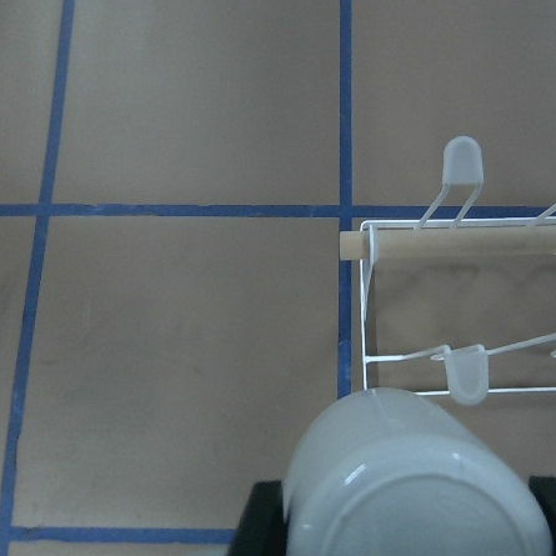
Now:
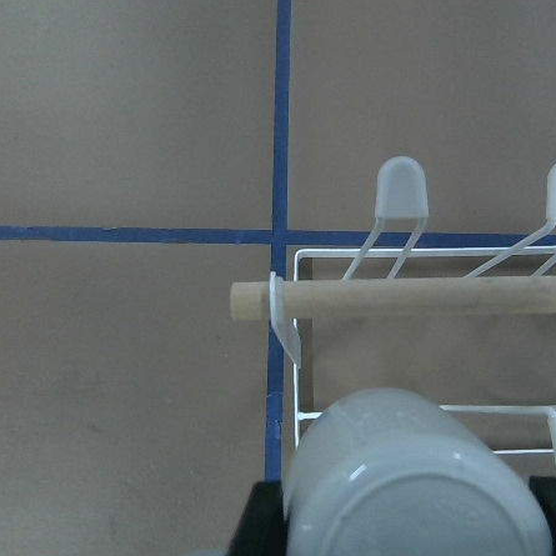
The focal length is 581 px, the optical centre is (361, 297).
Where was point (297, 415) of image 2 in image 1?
[365, 358]
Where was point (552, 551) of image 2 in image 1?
on the gripper
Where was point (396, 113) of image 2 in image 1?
[443, 104]
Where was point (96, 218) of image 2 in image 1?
[193, 197]
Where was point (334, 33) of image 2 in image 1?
[388, 36]
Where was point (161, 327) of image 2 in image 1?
[249, 287]
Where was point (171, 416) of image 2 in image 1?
[260, 360]
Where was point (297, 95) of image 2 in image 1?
[358, 90]
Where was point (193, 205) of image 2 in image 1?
[272, 185]
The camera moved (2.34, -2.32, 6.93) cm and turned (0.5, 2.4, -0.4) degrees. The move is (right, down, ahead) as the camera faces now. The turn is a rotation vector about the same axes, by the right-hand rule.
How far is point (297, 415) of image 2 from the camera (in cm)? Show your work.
In image 1: (365, 358)
Lens distortion: small
With the camera's turn undone = (365, 358) rotated by (-0.5, -2.4, 0.4) degrees = (340, 363)
Disparity in y = 363 - 415 = -52 px
Pixels from centre = 363 - 297 = 66 px
Depth = (focal length × move down - pixels from centre × move ahead) / disparity = (581 × (-2.32) - 66 × 6.93) / (-52) = (-1347.92 - 457.38) / (-52) = -1805.3 / (-52) = 34.7 cm
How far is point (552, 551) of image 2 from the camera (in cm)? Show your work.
In image 1: it moves with the camera, so can't triangulate
Depth ≈ 13.1 cm
